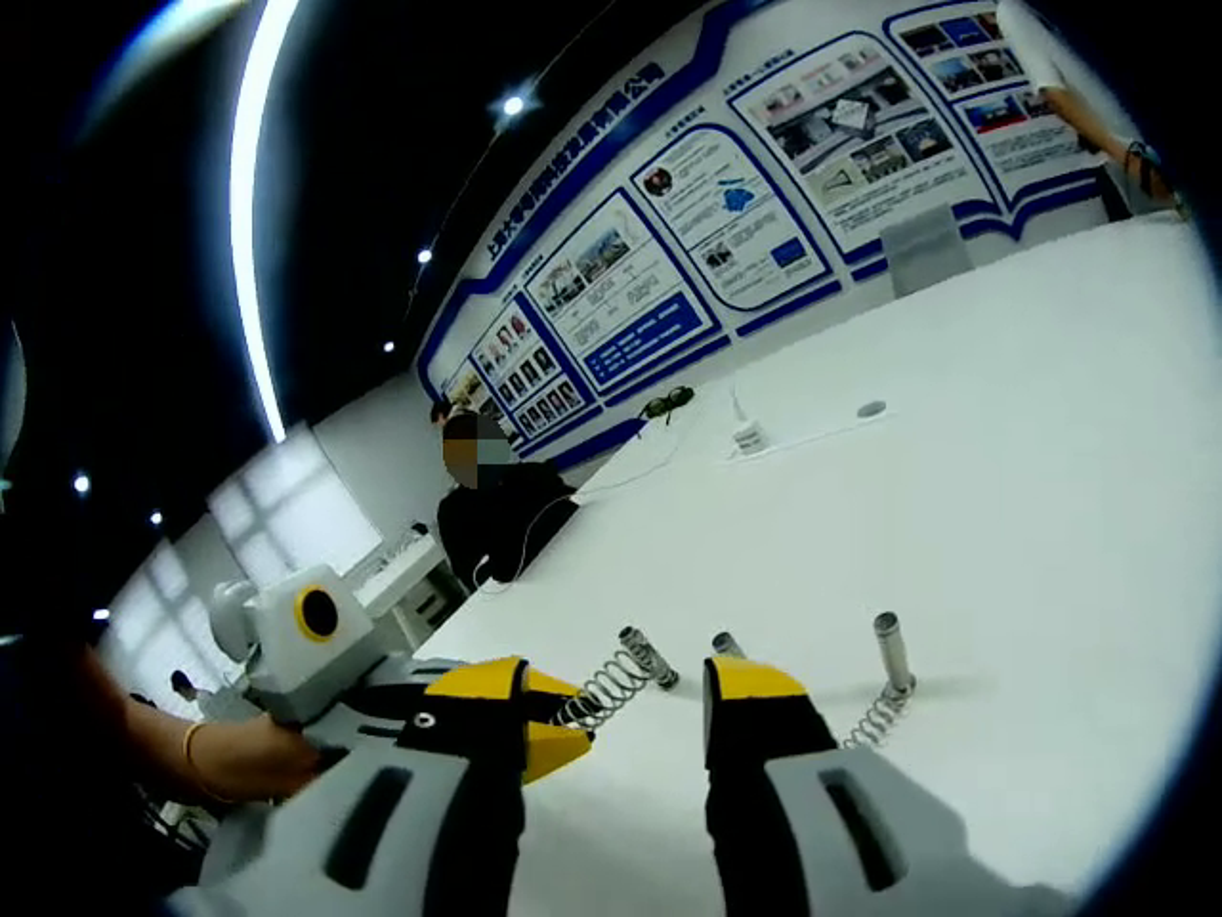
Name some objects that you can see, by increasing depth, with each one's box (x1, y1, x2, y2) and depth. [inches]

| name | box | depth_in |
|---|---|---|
| metal cylinder | [873, 611, 915, 695] | 5.1 |
| metal spring | [842, 684, 915, 749] | 5.4 |
| metal cylinder | [619, 627, 680, 690] | 9.6 |
| white charger | [731, 384, 768, 455] | 20.1 |

